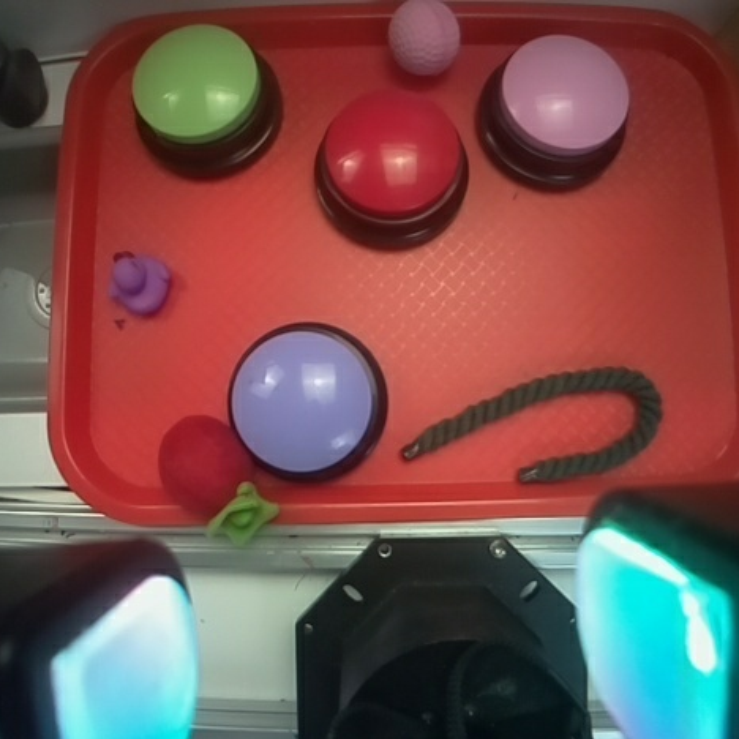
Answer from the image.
To find the purple button located at (x=564, y=86) in the image after spotting the pink ball, should I look left or right? Format: JSON
=> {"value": "right"}
If I want to set a napkin beside the pink ball on the side away from the purple button located at (x=564, y=86), which side of the pink ball is that in the image, right or left? Format: JSON
=> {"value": "left"}
